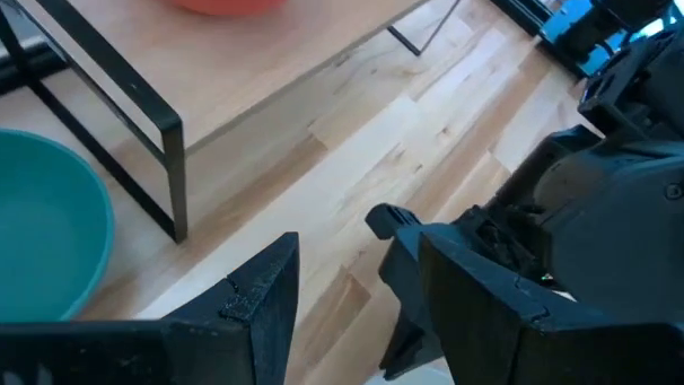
Q1. Suppose a camera move to centre the black shelf leg at (x=171, y=171) is too large. Which side of centre will the black shelf leg at (x=171, y=171) end up on, right or left?
A1. right

Q2. If someone wants the gripper to back off from the black shelf leg at (x=171, y=171), which way, left or right, should they move it in the camera's view?
A2. right

